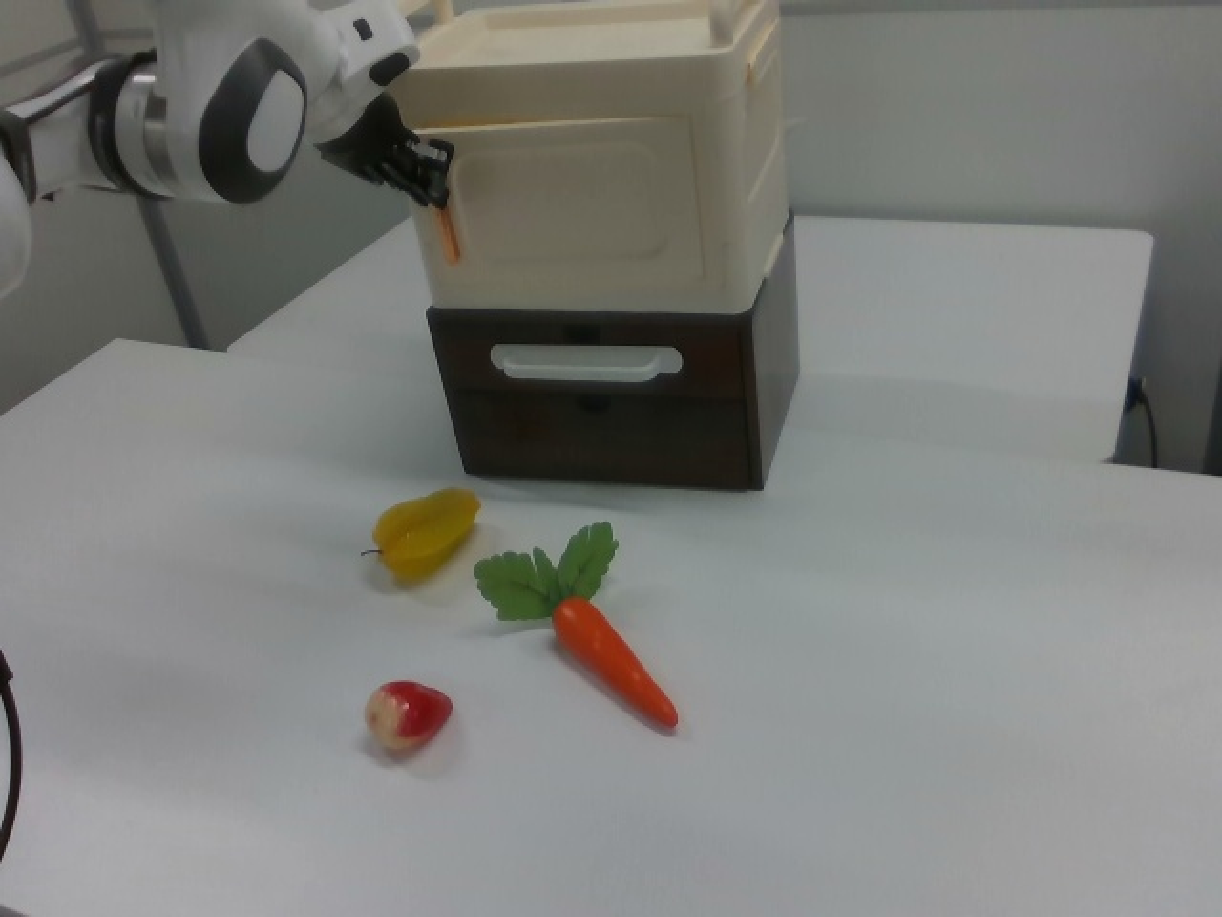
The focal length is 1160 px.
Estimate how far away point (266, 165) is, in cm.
81.8
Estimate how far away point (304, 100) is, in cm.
83.7
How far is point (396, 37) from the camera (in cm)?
89.7
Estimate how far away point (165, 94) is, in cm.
79.1
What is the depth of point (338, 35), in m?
0.889
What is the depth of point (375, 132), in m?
0.951
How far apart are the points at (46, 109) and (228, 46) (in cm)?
13.4
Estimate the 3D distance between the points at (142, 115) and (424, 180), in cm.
29.7
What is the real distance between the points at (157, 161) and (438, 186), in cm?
28.4
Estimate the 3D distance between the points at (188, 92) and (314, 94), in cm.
11.5
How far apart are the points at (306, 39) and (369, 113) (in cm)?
9.9
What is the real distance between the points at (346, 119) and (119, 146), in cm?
17.5
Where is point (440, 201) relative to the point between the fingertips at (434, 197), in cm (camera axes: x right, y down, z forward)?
0.8, 0.7, -1.5
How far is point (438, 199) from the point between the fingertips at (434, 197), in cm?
2.0
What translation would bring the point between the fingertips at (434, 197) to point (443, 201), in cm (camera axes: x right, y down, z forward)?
1.2, 0.8, -1.7
